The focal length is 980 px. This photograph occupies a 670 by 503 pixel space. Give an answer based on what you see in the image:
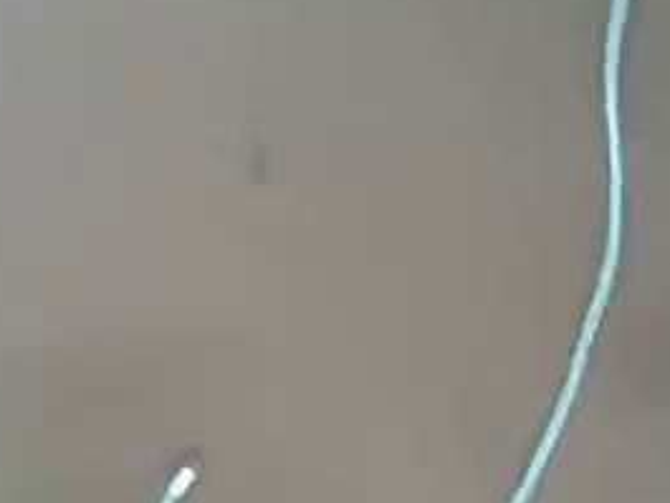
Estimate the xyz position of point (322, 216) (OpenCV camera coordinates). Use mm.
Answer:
(-7, -16, 490)

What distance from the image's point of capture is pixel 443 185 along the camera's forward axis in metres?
0.48

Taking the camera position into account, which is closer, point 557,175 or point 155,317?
point 557,175

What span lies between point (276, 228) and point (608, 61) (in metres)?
0.17

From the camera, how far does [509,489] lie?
0.52 m

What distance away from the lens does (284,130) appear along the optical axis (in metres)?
0.48

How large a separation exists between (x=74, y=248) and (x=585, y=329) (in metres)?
0.26

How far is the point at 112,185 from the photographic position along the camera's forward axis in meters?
0.49

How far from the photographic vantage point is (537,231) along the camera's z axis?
19.06 inches

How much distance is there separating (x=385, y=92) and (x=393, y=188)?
0.04 metres

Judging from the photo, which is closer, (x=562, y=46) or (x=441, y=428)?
(x=562, y=46)

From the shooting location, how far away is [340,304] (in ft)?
1.64

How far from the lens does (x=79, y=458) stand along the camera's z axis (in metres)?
0.53

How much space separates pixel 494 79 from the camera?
46.9 centimetres

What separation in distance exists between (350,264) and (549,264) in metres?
0.10

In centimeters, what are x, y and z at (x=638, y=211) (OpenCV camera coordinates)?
(14.1, -1.7, 47.8)

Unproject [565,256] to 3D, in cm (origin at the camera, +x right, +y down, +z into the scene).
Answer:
(11.0, 0.4, 48.6)

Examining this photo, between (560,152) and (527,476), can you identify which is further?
(527,476)

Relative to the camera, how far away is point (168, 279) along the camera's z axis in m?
0.51

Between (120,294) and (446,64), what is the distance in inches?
7.84

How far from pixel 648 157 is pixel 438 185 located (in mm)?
96
